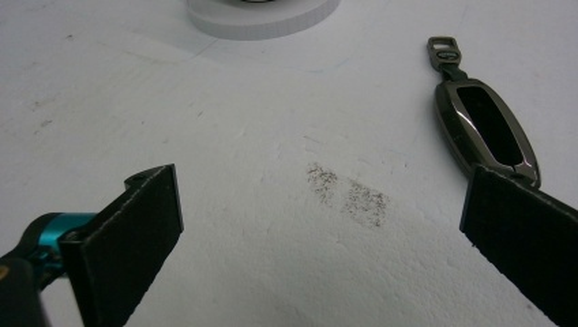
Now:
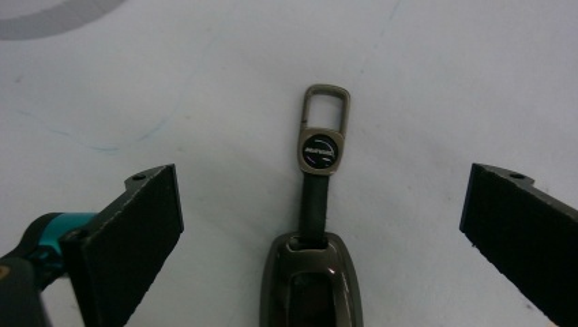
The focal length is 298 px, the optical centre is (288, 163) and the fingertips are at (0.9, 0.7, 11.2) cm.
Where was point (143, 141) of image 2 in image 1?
[338, 67]
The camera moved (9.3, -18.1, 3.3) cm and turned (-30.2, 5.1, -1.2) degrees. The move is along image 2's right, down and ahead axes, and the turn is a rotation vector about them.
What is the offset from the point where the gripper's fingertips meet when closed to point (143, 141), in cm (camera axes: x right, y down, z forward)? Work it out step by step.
In image 1: (338, 67)
Lens distortion: small
Without the rotation = (338, 67) rotated by (30.2, -5.1, 1.2) degrees = (330, -163)
Parallax in y = -163 - 141 = -304 px
Pixels from centre = -163 - 163 = -326 px
Depth = (focal length · move down - pixels from centre · move ahead) / parallax = (298 · (-18.1) - (-326) · 3.3) / (-304) = (-5393.8 - (-1075.8)) / (-304) = -4318 / (-304) = 14.2 cm
Right of the camera = (x - centre x) · depth / focal length = (143 - 288) · 14.2 / 298 = -6.9 cm
Down from the camera = (y - centre y) · depth / focal length = (141 - 163) · 14.2 / 298 = -1.0 cm
From the fingertips = (right, down, depth) - fingertips = (-6.9, -1.0, 14.2) - (0.9, 0.7, 11.2) = (-7.8, -1.7, 3.0) cm
If I closed now, would that point be between the fingertips? no
